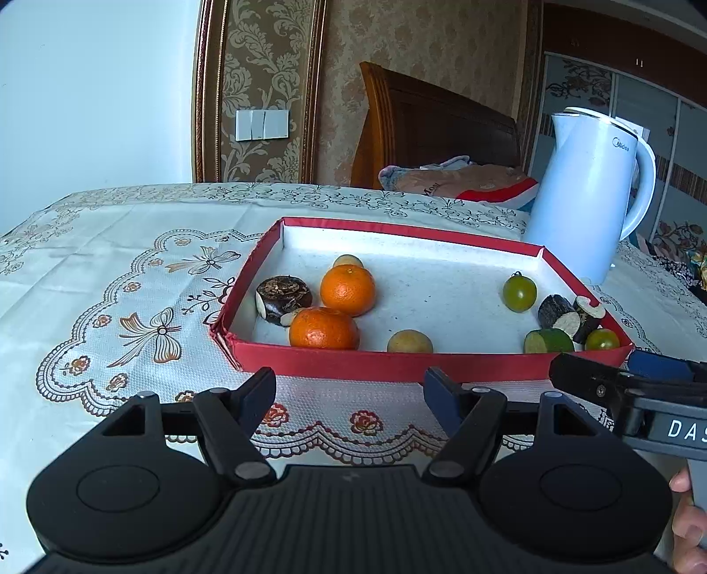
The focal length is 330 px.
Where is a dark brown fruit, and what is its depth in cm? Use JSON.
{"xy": [283, 294], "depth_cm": 23.3}
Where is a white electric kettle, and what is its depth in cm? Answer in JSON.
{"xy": [588, 194], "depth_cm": 33.2}
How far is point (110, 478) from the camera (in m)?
0.046
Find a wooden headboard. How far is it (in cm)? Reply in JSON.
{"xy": [424, 124], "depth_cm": 126.9}
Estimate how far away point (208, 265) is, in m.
0.305
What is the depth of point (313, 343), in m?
0.187
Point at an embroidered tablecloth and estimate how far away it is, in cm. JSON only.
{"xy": [111, 274], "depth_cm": 27.4}
